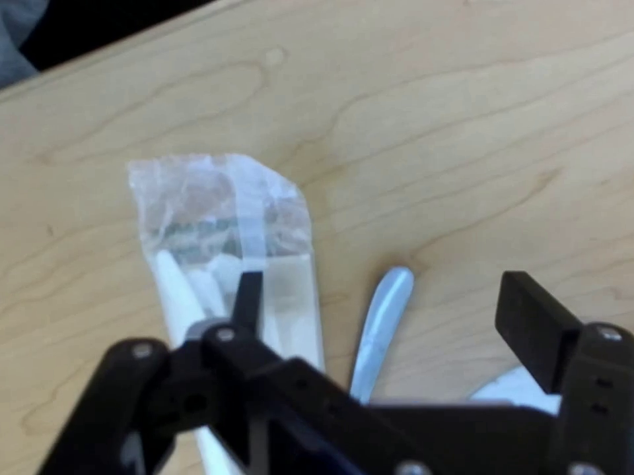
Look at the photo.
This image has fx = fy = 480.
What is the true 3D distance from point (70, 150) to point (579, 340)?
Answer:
roughly 0.151 m
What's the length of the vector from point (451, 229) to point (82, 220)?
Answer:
I'd say 0.127 m.
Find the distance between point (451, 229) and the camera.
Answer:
I'd estimate 0.175 m.
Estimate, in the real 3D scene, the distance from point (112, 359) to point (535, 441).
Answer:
About 0.086 m, straight-line.
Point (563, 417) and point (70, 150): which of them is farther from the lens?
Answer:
Probably point (70, 150).
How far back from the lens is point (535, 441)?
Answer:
About 0.088 m from the camera.
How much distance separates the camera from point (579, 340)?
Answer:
I'd estimate 0.120 m.
